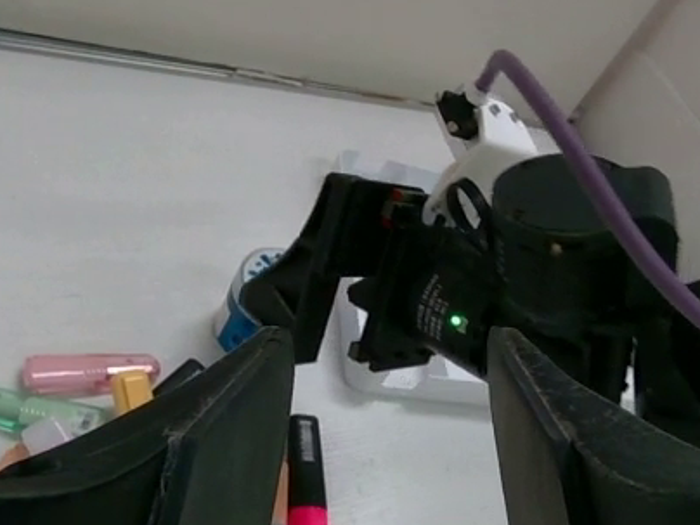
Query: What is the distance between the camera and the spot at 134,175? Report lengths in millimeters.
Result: 608mm
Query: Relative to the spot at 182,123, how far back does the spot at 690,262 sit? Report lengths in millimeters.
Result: 210mm
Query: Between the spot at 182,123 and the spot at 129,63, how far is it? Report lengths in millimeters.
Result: 90mm
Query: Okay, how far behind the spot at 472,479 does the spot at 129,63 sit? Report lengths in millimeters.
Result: 150mm
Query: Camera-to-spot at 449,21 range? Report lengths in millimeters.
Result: 819mm
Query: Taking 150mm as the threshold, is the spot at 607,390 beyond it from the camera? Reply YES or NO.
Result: YES
